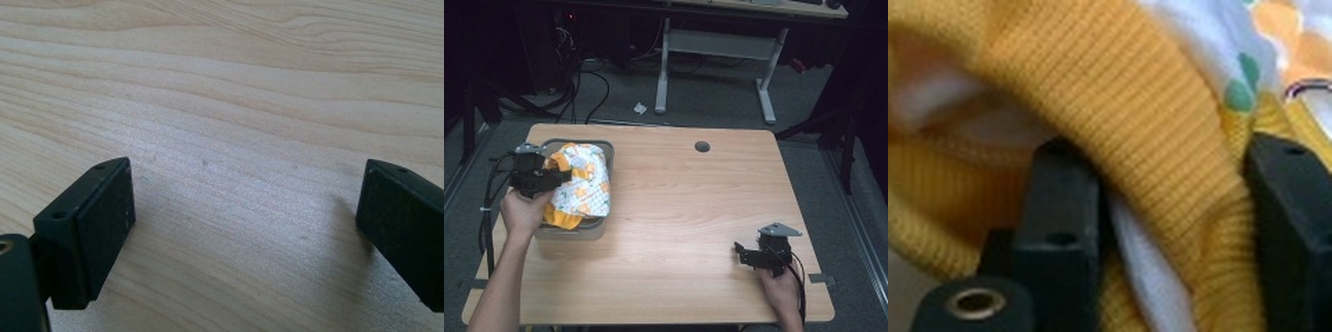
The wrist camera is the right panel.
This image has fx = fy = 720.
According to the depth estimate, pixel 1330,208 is 81 mm from the camera.
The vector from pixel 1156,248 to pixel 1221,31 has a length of 30 mm.
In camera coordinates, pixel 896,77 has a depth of 92 mm.
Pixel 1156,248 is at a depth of 93 mm.
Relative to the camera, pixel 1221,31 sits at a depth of 96 mm.
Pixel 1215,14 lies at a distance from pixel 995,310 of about 51 mm.
